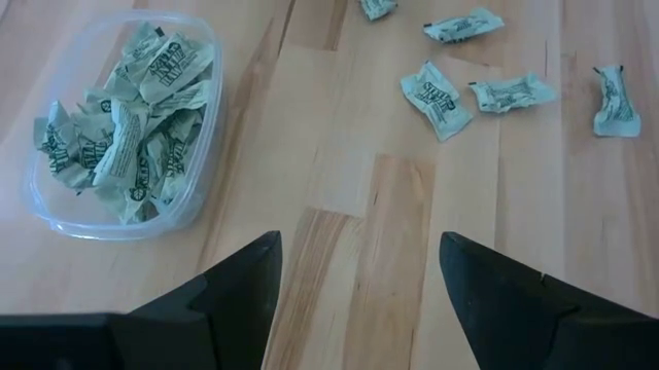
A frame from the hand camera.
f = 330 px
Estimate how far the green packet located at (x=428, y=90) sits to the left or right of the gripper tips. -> 0.061 m to the right
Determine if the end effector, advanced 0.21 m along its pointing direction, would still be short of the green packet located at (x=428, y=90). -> no
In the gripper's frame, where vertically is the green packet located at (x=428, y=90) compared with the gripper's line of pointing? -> 0.039 m up
